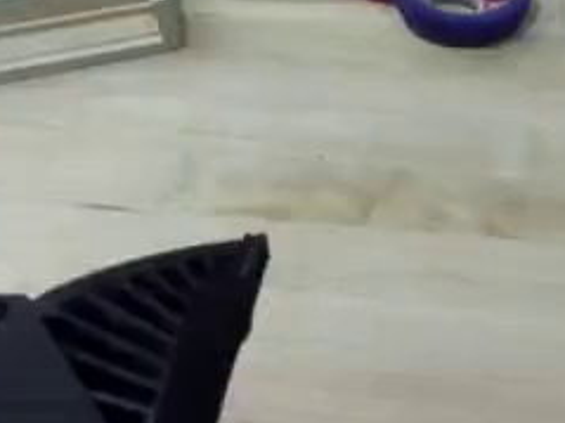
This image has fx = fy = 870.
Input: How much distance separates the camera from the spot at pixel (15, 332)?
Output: 14.9 centimeters
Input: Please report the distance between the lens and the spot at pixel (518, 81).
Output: 54.6 centimeters
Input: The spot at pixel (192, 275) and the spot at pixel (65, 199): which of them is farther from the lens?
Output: The spot at pixel (65, 199)
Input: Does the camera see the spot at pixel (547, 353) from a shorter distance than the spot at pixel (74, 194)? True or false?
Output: True
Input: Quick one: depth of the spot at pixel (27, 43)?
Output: 61.7 centimeters
